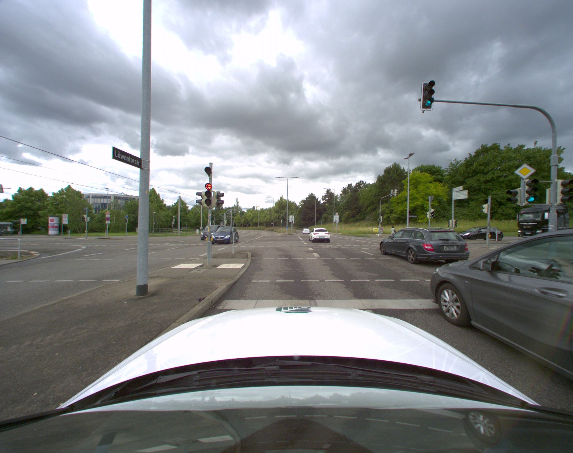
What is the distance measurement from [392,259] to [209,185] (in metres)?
8.27

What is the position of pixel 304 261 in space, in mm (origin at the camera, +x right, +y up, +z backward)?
(608, -1539, -9177)

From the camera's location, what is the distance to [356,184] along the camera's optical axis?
69749 millimetres

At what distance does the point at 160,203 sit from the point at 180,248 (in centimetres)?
5589

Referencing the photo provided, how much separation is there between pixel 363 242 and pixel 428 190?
3418 centimetres

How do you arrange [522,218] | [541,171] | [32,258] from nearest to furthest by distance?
[32,258] < [522,218] < [541,171]

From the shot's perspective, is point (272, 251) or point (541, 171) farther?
point (541, 171)

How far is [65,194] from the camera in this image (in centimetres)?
5303

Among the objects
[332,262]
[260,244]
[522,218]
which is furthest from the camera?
[522,218]

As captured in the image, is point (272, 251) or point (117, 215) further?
point (117, 215)

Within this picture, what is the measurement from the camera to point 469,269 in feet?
9.90

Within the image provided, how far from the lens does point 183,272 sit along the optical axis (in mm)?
7086

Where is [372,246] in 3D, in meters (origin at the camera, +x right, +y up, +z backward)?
(6.11, -1.56, -15.95)

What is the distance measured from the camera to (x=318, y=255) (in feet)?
35.9

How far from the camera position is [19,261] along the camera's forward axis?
32.8 feet

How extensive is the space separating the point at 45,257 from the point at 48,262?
2941mm

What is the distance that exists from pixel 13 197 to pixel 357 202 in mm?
90448

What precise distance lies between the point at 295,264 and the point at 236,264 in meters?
2.34

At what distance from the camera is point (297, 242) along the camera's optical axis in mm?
21684

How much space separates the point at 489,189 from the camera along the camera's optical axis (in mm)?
42408

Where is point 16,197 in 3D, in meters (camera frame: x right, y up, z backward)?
(-64.96, 6.52, -50.84)

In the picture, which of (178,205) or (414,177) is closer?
(414,177)

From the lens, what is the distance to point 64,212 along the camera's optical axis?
45145 millimetres
